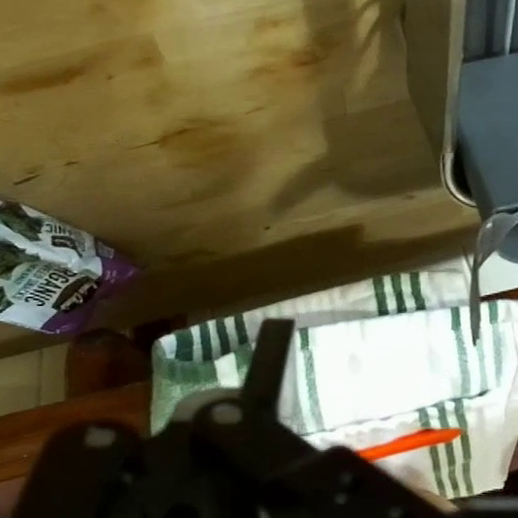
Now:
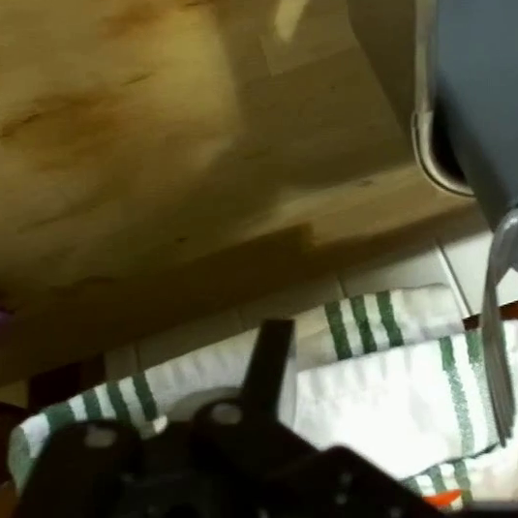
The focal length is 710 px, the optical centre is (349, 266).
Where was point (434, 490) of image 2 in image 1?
[439, 422]
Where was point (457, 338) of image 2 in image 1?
[463, 308]
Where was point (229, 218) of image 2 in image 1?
[304, 215]
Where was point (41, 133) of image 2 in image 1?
[185, 141]
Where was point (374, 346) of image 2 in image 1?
[405, 308]
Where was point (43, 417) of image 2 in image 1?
[172, 336]
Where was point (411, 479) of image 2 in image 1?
[422, 410]
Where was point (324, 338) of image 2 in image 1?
[370, 301]
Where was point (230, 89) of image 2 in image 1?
[318, 121]
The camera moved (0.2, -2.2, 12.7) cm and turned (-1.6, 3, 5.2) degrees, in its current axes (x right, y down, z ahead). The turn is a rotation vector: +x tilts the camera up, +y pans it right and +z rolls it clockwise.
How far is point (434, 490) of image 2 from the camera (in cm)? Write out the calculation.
In image 1: (439, 422)
Lens distortion: small
With the camera's turn undone = (439, 422) rotated by (1.6, -3, -5.2) degrees = (414, 394)
Parallax in y = 394 - 490 = -96 px
Pixels from centre = 394 - 266 = 128 px
Depth = (focal length × move down - pixels from centre × move ahead) / parallax = (710 × (-2.2) - 128 × 12.7) / (-96) = (-1562 - 1625.6) / (-96) = -3187.6 / (-96) = 33.2 cm
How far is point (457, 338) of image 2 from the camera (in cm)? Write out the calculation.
In image 1: (463, 308)
Lens distortion: small
With the camera's turn undone = (463, 308) rotated by (1.6, -3, -5.2) degrees = (428, 279)
Parallax in y = 279 - 338 = -59 px
Pixels from centre = 279 - 266 = 13 px
Depth = (focal length × move down - pixels from centre × move ahead) / parallax = (710 × (-2.2) - 13 × 12.7) / (-59) = (-1562 - 165.1) / (-59) = -1727.1 / (-59) = 29.3 cm
